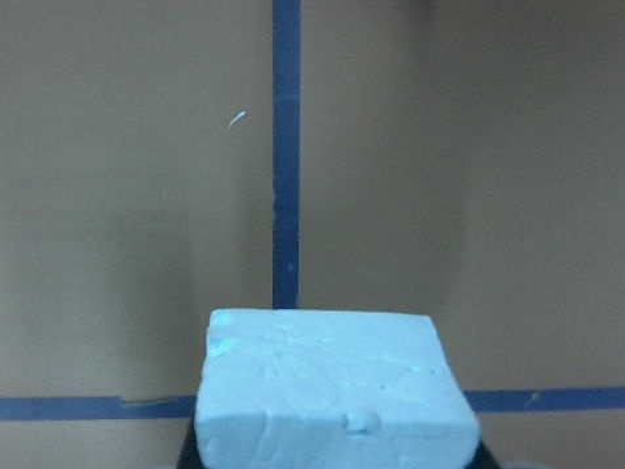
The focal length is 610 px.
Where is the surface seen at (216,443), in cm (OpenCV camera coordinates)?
(-1.9, 4.1, 12.0)

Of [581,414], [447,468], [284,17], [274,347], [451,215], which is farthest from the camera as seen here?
[581,414]

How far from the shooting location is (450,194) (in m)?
0.23

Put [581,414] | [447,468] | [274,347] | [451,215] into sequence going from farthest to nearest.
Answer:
[581,414] > [451,215] > [274,347] > [447,468]

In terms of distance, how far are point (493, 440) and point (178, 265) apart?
0.479 feet

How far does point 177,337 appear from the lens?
0.765 ft

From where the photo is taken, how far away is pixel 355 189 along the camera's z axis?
226 millimetres

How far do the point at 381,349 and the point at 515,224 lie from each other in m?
0.11

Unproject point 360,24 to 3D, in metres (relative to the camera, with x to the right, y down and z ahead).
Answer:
(0.017, -0.074, 0.213)

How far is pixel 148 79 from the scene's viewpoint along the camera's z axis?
21.0 centimetres

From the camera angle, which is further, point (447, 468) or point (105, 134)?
point (105, 134)

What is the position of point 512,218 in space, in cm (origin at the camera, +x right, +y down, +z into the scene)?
(7.5, -0.6, 23.4)

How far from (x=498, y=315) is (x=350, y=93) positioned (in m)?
0.10

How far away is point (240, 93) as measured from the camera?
214 mm

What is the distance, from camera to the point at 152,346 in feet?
0.77

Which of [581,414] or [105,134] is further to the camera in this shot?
[581,414]

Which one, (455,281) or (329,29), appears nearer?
(329,29)

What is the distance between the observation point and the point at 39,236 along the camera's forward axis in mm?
219

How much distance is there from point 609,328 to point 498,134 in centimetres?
9.1

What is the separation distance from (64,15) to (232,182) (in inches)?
3.23

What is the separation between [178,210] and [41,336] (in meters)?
0.07

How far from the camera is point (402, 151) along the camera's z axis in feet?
0.74

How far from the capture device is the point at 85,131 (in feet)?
0.70
